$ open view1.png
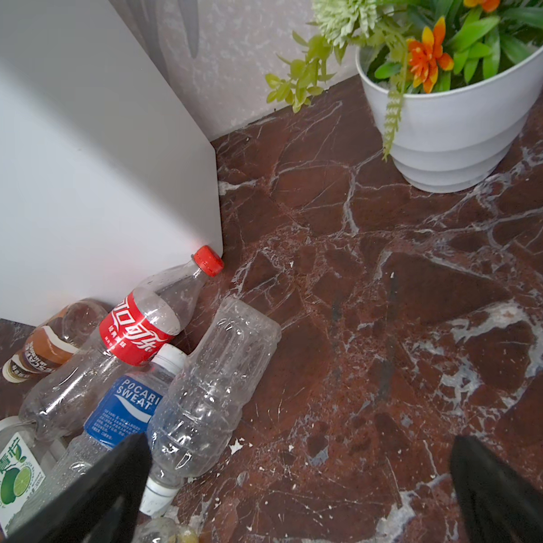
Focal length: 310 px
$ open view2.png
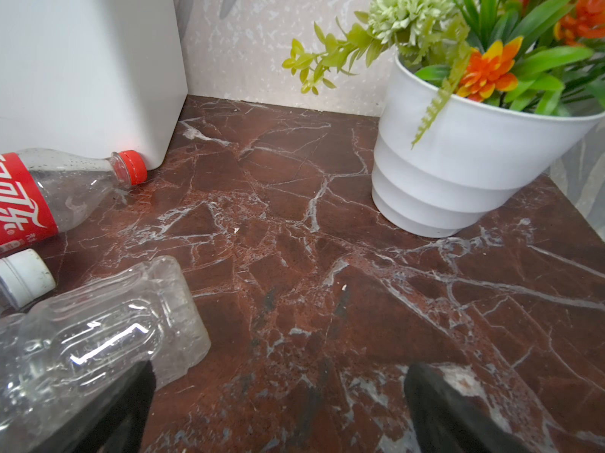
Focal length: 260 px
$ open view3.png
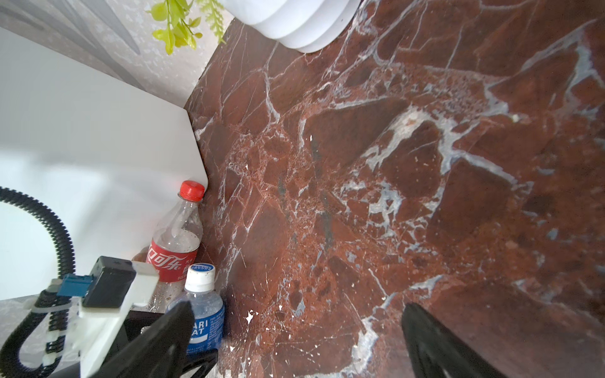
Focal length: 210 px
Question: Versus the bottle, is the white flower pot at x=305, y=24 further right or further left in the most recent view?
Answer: Right

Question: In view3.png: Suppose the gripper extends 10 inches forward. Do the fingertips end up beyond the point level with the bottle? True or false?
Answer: True

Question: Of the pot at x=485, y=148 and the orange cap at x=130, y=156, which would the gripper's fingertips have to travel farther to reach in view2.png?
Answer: The orange cap

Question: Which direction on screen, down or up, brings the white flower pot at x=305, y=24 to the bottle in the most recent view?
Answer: Down

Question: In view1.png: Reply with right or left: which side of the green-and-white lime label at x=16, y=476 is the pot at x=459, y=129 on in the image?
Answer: Right

